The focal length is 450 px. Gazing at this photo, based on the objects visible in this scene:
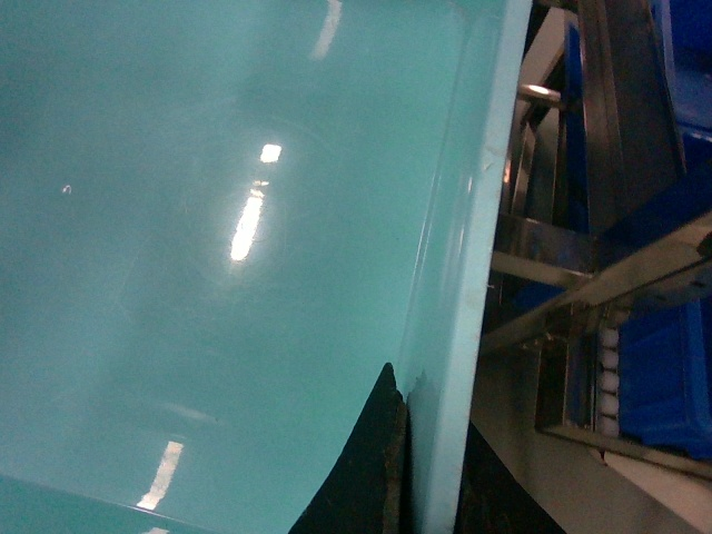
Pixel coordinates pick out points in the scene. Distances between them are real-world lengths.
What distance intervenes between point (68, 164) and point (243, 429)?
0.133m

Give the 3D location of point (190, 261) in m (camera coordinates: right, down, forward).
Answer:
(-0.066, -0.004, 0.173)

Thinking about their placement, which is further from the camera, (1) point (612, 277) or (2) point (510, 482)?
(1) point (612, 277)

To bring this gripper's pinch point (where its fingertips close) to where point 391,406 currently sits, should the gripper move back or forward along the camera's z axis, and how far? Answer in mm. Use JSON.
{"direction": "back", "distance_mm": 21}

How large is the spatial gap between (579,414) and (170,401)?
699mm

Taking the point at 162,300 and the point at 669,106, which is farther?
the point at 669,106

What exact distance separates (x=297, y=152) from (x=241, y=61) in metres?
0.049

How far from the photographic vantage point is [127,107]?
18.9 centimetres

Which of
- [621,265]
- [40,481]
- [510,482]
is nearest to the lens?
[510,482]

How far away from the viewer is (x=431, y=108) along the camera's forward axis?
18.0 cm

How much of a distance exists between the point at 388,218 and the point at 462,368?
0.103 m

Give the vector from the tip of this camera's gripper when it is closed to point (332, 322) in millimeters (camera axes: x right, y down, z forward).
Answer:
(-20, -5, 64)

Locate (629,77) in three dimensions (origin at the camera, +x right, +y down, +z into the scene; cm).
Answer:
(25.8, -18.9, 42.6)

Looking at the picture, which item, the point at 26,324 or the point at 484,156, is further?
the point at 26,324

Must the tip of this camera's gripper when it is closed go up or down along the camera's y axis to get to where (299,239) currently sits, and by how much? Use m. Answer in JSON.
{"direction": "up", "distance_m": 0.036}

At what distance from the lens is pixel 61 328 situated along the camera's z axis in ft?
0.563

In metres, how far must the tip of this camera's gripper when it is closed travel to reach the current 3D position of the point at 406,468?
0.024

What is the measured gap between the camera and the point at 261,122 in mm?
184

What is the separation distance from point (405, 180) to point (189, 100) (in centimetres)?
9.8

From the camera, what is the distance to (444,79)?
0.605 feet

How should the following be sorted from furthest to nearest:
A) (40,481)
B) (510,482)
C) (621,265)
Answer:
(621,265) > (40,481) > (510,482)

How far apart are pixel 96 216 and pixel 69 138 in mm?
39

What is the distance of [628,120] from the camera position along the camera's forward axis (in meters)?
0.406

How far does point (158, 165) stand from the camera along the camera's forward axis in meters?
0.183

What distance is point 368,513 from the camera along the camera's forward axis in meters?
0.061

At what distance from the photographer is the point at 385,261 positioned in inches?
6.62

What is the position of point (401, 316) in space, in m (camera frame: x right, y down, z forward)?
(0.015, 0.016, 0.164)
